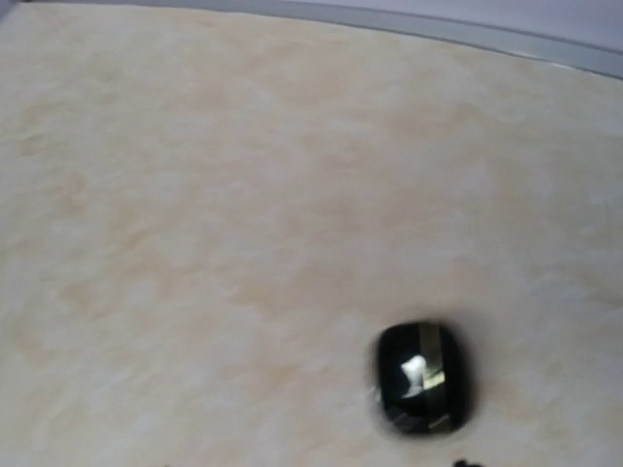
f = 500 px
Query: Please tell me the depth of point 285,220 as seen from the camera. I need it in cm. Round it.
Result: Maybe 30 centimetres.
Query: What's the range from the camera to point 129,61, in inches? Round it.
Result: I'd estimate 18 inches.
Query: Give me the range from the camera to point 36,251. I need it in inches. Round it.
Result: It's about 15 inches away.
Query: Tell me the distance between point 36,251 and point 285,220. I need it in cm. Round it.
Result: approx 22 centimetres
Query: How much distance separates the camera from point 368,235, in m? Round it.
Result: That's 0.27 metres.
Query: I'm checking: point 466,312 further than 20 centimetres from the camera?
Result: yep
